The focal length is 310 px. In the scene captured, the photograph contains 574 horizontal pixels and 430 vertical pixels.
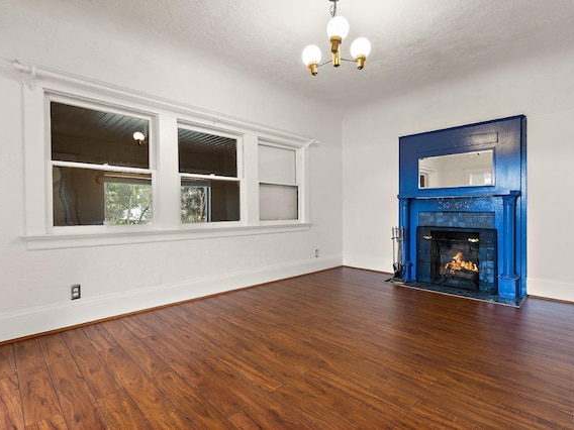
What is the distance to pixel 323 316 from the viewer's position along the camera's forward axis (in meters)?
3.15

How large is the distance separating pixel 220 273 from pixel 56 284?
175 cm

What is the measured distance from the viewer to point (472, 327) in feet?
9.35

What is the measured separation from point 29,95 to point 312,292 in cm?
356

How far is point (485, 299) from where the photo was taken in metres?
3.68

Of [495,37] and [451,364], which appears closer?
[451,364]

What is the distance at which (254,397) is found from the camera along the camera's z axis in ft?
5.95

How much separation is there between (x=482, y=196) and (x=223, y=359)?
371 centimetres

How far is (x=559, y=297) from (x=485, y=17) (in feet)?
10.6

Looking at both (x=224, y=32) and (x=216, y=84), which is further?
(x=216, y=84)

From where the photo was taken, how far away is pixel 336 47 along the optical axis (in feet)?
7.99

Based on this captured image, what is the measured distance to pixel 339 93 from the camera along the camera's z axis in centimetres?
480

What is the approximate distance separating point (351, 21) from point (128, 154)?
262 cm

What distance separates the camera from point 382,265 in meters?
5.27

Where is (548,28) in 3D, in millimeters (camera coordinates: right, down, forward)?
(2565, -1830, 3077)

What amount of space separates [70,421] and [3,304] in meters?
1.61

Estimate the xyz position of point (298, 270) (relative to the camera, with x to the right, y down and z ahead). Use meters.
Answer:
(0.19, 0.89, 5.00)

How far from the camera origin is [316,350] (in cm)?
240

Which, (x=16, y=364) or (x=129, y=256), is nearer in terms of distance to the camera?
(x=16, y=364)

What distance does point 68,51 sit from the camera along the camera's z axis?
9.42 feet

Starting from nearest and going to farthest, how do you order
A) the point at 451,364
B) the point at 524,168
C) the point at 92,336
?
the point at 451,364, the point at 92,336, the point at 524,168

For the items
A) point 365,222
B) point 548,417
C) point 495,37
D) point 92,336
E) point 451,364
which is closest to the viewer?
point 548,417

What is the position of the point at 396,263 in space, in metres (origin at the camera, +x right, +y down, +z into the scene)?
(1.70, 0.76, 4.86)
